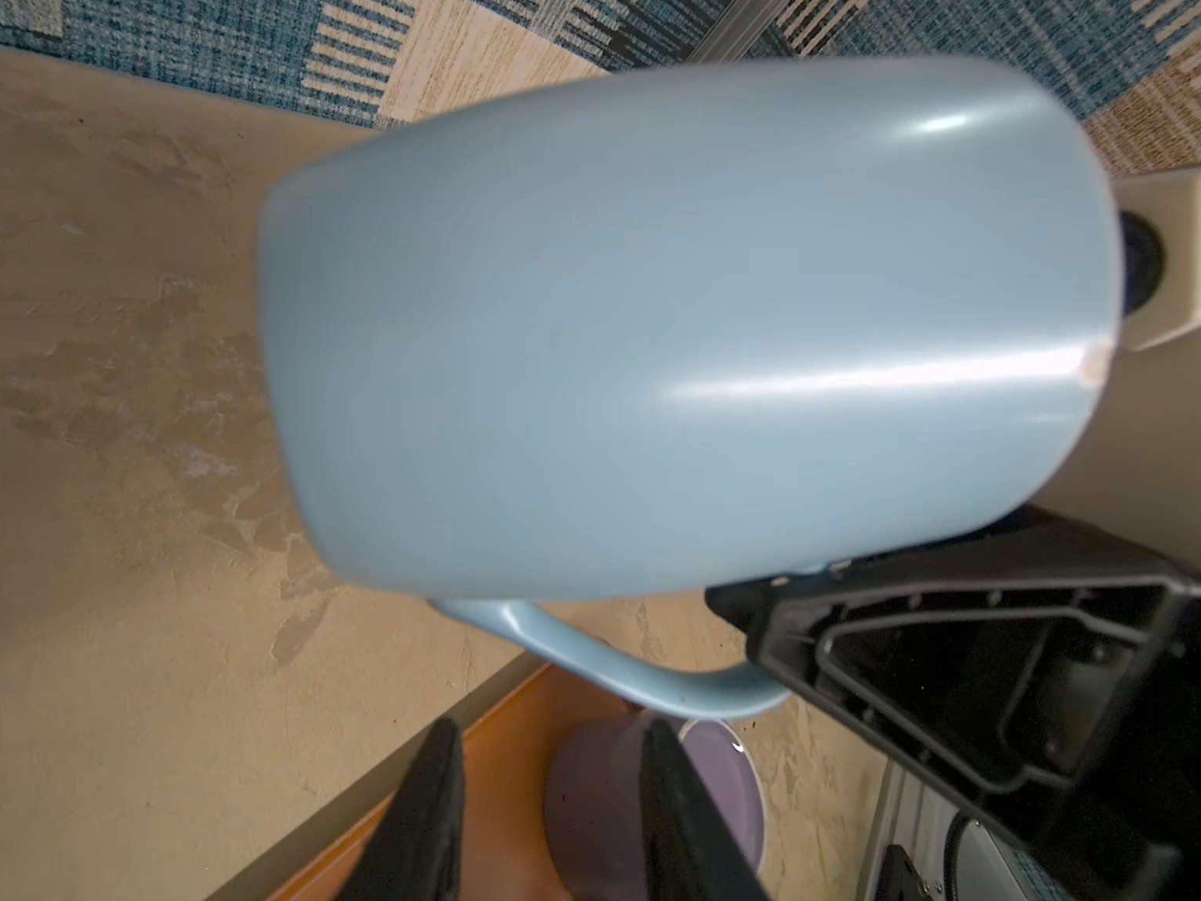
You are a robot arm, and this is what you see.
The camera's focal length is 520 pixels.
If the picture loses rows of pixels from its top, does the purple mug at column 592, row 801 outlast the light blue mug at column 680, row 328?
yes
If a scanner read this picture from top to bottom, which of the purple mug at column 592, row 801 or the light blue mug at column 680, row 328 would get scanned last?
the purple mug
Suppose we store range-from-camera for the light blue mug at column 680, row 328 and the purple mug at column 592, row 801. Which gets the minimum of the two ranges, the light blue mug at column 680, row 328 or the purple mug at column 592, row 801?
the light blue mug
